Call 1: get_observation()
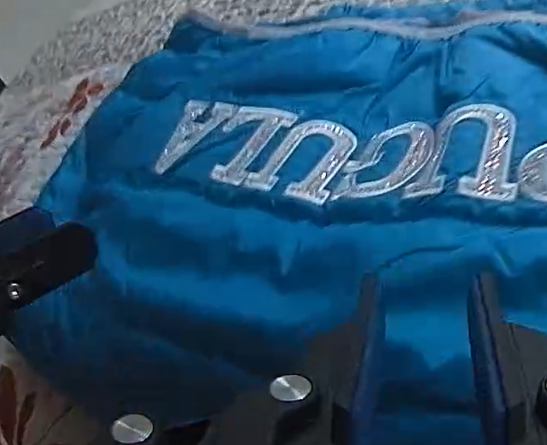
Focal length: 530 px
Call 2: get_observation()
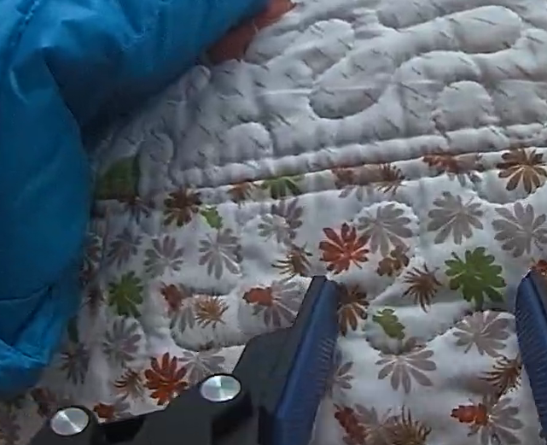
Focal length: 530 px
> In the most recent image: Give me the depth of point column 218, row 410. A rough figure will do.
Along the camera's viewing axis, point column 218, row 410 is 8 cm out.
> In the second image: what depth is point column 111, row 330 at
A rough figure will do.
The range from the camera to point column 111, row 330 is 15 cm.
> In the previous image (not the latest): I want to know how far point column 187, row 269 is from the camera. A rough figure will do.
From the lens, point column 187, row 269 is about 21 cm away.
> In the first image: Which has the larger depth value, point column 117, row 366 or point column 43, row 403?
Seen from the camera, of point column 117, row 366 and point column 43, row 403 the further one is point column 43, row 403.
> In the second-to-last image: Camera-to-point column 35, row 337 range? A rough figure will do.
The z-distance from the camera to point column 35, row 337 is 23 cm.
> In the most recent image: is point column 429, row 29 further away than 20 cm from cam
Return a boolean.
False
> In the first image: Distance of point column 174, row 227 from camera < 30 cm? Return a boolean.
True
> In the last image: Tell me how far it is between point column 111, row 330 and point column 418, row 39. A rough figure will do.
The distance from point column 111, row 330 to point column 418, row 39 is 13 cm.
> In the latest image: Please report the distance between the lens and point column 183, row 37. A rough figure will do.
The range from the camera to point column 183, row 37 is 16 cm.
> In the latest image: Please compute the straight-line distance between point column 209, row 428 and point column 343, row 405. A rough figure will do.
As the crow flies, point column 209, row 428 to point column 343, row 405 is 5 cm.
